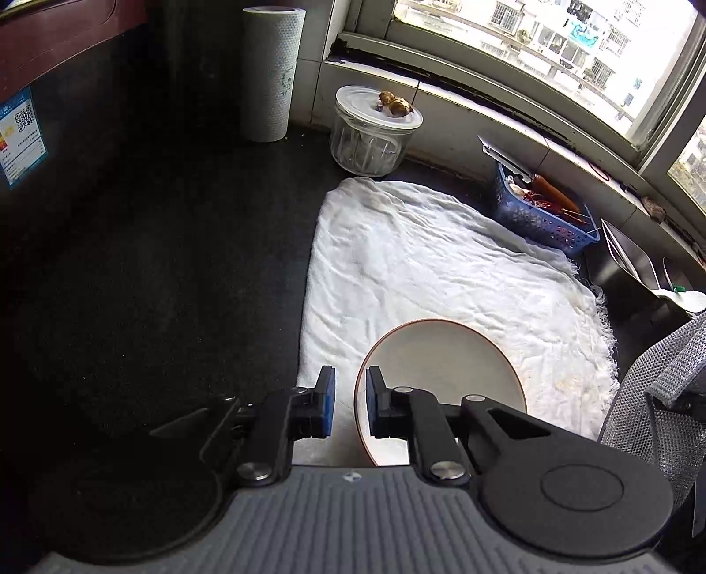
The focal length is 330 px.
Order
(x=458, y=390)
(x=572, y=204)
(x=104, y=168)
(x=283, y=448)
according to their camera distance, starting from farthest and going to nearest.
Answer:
(x=572, y=204)
(x=104, y=168)
(x=458, y=390)
(x=283, y=448)

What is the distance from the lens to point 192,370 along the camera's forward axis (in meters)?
0.209

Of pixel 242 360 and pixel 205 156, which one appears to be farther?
pixel 205 156

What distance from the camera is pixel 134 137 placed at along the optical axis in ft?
0.966

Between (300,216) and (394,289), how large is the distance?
0.117 meters

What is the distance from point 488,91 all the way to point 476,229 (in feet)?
0.695

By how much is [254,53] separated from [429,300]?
0.321m

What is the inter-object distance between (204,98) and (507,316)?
0.449 m

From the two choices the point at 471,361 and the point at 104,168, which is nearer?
the point at 471,361

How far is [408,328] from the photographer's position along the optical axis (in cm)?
19.7

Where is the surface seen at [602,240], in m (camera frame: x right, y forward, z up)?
(0.348, 0.357, 0.075)

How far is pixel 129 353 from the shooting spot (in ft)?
0.661

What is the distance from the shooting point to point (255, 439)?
7.1 cm

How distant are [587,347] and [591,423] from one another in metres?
0.091

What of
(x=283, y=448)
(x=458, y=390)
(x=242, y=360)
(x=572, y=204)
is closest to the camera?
(x=283, y=448)

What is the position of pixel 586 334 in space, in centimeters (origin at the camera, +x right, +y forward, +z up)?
(27.3, 31.2, -4.6)

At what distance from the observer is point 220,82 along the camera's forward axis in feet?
1.090

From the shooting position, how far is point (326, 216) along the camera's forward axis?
0.316 meters

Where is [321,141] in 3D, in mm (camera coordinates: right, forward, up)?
(-39, 403, 201)

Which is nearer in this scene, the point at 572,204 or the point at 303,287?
the point at 303,287

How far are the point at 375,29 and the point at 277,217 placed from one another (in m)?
0.333

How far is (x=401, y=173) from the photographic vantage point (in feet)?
1.299

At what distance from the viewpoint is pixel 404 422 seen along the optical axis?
9.5 centimetres
